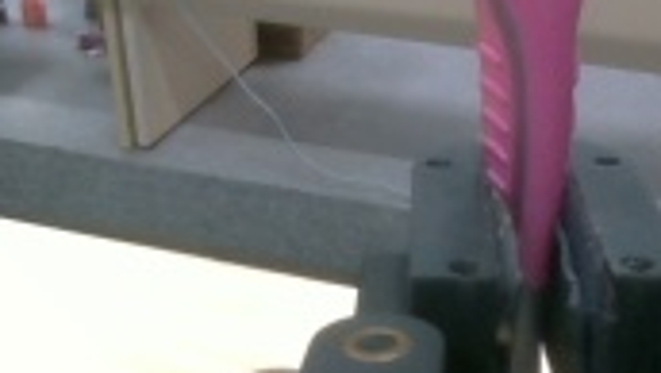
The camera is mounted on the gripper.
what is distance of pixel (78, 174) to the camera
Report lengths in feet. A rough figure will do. Looks like 6 feet.
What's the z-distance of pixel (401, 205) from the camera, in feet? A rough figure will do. Estimated at 5 feet.
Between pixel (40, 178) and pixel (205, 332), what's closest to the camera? Pixel (205, 332) is nearer.
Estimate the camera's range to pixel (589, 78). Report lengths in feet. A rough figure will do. The depth is 7 feet.
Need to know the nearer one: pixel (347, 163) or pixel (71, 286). Pixel (71, 286) is the nearer one.
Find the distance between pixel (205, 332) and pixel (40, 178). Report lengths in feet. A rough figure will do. It's about 5 feet.
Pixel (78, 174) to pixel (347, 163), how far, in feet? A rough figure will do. Around 2 feet.
